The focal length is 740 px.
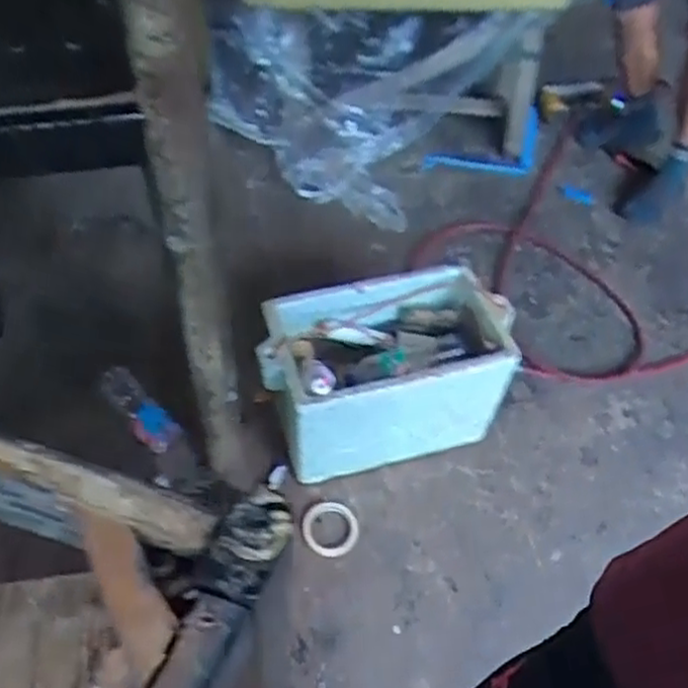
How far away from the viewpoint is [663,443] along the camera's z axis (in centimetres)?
144.3

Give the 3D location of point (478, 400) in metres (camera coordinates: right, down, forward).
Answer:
(0.242, 0.102, 1.332)

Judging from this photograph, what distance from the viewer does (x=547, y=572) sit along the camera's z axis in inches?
52.29

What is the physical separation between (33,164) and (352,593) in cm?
86.3

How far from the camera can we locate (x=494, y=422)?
4.820 feet

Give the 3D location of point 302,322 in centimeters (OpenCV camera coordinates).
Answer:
(-7.5, -3.9, 132.2)

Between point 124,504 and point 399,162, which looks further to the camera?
point 399,162

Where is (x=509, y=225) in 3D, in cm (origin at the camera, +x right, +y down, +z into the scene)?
(40.9, -29.4, 182.1)

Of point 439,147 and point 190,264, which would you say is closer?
point 190,264

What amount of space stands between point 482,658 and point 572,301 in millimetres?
821

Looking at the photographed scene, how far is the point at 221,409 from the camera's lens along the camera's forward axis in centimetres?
124.7

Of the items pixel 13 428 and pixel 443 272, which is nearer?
pixel 443 272

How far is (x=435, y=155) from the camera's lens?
206.2 cm

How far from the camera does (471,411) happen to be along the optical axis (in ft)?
4.444

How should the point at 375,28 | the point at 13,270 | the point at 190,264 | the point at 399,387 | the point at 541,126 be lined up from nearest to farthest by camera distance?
the point at 190,264, the point at 399,387, the point at 13,270, the point at 375,28, the point at 541,126

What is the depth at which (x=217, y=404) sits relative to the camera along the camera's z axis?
1245 millimetres

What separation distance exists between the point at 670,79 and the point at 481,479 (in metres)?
1.249

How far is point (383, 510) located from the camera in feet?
4.475

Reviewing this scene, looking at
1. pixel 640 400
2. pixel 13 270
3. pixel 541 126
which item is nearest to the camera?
pixel 13 270

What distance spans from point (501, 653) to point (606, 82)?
1640 millimetres

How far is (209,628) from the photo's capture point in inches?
12.57

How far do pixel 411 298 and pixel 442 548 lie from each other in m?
0.463

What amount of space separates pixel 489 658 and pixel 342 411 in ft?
1.560
